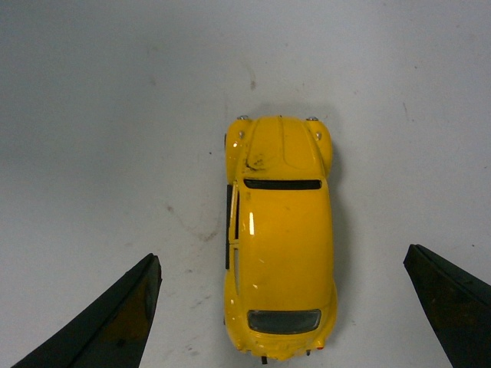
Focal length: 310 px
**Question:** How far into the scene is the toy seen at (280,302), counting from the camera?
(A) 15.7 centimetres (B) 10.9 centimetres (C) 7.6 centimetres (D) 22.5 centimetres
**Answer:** (B) 10.9 centimetres

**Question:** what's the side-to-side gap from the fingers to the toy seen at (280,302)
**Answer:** right: 0.5 centimetres

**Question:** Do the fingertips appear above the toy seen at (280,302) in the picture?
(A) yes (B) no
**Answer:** (A) yes

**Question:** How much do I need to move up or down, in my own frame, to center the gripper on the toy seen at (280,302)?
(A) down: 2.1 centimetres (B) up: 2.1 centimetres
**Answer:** (A) down: 2.1 centimetres

